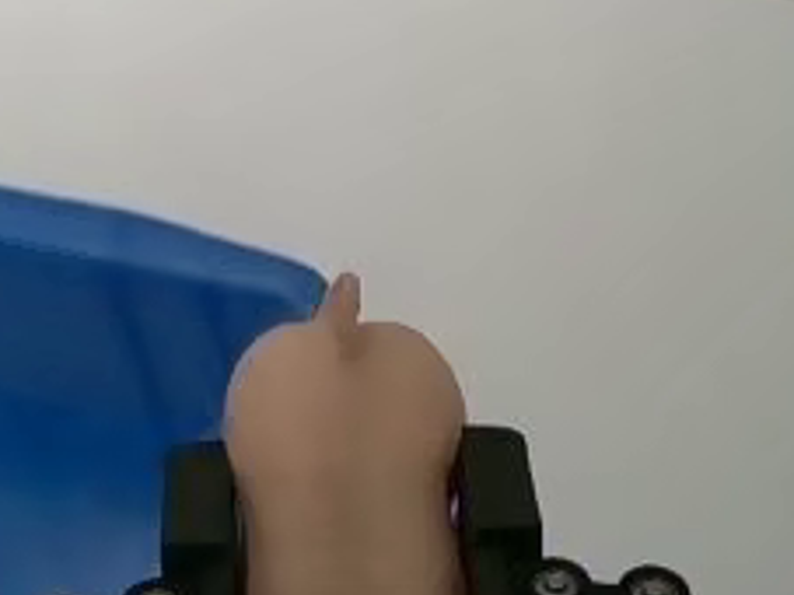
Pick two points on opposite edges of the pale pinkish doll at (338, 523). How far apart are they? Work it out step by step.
Actual span ≈ 2.4 cm
Opposite edges: (245, 529), (451, 516)
Span in the image = √((451 - 245)² + (529 - 516)²) = 206 px
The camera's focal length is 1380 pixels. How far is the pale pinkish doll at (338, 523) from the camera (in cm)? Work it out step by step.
Distance from the camera = focal length × actual span / span in the image = 1380 × 2.4 / 206 = 16.1 cm
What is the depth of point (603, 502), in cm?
32.6
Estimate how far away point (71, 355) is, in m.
0.330
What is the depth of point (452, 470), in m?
0.169
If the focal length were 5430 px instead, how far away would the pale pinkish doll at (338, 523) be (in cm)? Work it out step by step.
Distance from the camera = focal length × actual span / span in the image = 5430 × 2.4 / 206 = 63.3 cm
